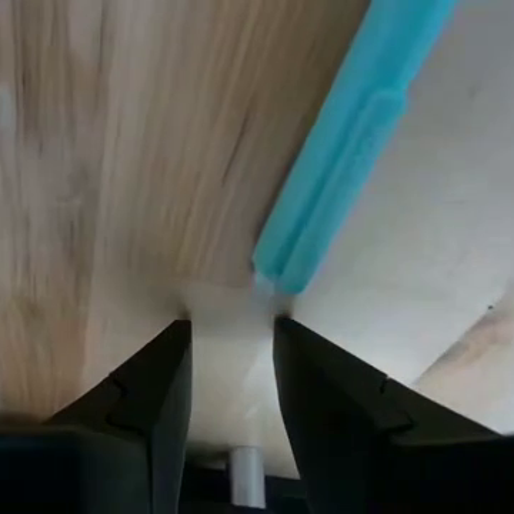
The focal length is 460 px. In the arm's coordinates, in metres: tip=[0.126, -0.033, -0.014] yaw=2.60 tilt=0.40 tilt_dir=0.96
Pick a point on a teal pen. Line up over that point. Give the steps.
Teal pen: at (361, 129)
Spot straight below the gripper: (236, 322)
Offset right in the picture: about 0.016 m
Offset up in the picture: about 0.054 m
Picture right, in the arm's axes = (cos(yaw), sin(yaw)) = (cos(2.60), sin(2.60)) = (-0.857, 0.516)
Picture up, in the arm's axes = (-sin(yaw), cos(yaw)) = (-0.516, -0.857)
Move = offset right * picture right + offset up * picture up = 0.016 * (-0.857, 0.516) + 0.054 * (-0.516, -0.857) = (-0.042, -0.038) m
Target = tip + move = (0.126, -0.033) + (-0.042, -0.038) = (0.084, -0.071) m
Distance to move = sqrt((-0.042)^2 + (-0.038)^2) = 0.057 m
Already lined up (within 0.02 m)? 0.057 >= 0.02, so no
